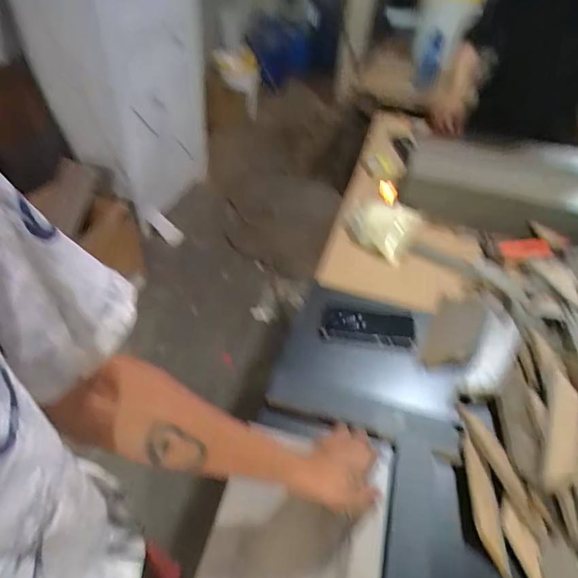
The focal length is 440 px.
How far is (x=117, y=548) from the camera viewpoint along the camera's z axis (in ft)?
1.340

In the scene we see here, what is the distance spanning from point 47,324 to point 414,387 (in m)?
0.548

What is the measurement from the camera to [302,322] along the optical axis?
79.0cm

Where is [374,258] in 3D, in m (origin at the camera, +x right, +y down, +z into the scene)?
(0.183, -0.066, 0.939)

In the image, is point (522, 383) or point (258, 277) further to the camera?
point (258, 277)

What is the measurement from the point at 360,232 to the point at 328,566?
0.619 m

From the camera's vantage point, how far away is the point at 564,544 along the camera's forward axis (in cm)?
52.0

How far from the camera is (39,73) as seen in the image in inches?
74.00

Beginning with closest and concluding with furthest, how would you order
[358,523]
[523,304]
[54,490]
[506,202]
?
[54,490]
[358,523]
[523,304]
[506,202]

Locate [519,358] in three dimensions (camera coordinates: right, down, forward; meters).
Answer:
(0.365, 0.109, 0.692)

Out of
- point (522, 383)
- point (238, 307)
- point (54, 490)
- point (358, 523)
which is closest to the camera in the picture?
point (54, 490)

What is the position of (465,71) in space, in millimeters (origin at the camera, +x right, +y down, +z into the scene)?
(628, -773, 1556)

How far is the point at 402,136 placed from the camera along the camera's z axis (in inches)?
46.61

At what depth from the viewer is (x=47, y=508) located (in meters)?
0.281

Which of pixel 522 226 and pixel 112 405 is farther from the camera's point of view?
pixel 522 226

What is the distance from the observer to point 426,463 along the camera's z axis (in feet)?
1.938

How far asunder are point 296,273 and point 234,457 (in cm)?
146.1

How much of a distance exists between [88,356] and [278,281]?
5.175 feet

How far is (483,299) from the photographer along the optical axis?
82.5 centimetres

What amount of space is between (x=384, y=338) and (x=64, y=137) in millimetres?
1791

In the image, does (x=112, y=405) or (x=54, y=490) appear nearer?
(x=54, y=490)

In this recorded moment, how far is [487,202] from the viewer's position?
1043 mm

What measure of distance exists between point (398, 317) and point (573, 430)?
0.295 metres
